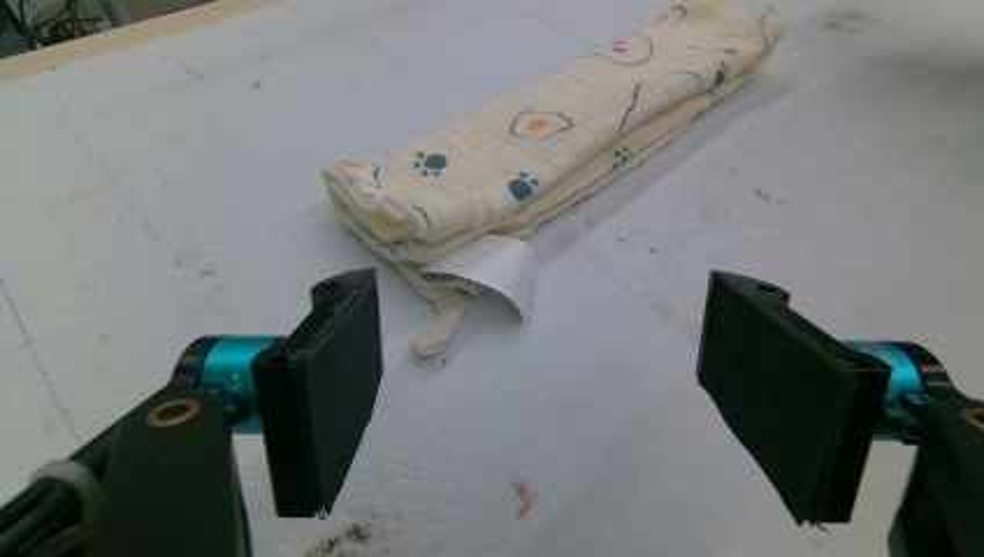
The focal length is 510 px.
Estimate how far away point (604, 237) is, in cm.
22.7
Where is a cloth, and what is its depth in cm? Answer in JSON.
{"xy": [497, 172], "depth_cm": 21.1}
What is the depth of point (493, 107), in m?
0.250
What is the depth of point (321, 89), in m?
0.294
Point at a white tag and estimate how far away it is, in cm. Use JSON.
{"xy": [493, 263], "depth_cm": 19.4}
